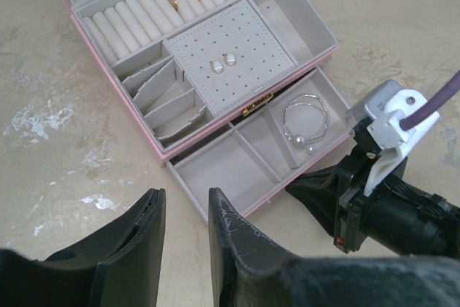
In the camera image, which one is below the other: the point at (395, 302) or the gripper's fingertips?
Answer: the point at (395, 302)
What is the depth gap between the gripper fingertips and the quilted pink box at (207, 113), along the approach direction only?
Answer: approximately 0.151 m
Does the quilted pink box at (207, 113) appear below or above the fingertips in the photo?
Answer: above
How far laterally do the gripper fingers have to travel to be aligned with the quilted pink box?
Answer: right 0.013 m
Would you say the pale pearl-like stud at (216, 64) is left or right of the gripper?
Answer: right
